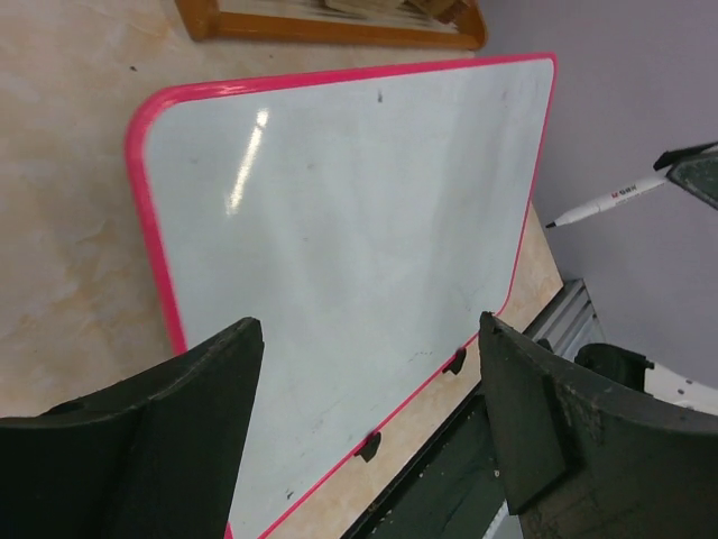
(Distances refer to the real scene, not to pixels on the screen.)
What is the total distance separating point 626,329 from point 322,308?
72.7cm

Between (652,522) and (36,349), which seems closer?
(652,522)

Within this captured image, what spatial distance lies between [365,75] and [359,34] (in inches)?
12.85

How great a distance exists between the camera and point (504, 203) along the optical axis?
1.457 ft

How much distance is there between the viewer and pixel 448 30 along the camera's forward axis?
26.39 inches

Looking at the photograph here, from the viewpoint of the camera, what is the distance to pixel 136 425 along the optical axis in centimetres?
7.1

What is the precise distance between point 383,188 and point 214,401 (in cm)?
19.7

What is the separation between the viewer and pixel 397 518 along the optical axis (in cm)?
41.9

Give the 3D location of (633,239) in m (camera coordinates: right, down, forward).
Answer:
(0.448, -0.051, 0.725)

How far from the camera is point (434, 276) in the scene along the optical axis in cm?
37.8

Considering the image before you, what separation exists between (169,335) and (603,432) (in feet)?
0.587

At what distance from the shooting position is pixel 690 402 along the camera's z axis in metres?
0.469

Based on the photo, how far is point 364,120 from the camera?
0.243 m

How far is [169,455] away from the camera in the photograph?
0.272 ft

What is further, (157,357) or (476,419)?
(476,419)

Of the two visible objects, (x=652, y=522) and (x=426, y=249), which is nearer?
(x=652, y=522)

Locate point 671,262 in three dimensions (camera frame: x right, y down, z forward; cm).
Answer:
(49.6, -1.3, 70.2)

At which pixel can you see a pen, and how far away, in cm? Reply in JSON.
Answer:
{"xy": [606, 202], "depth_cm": 29.3}
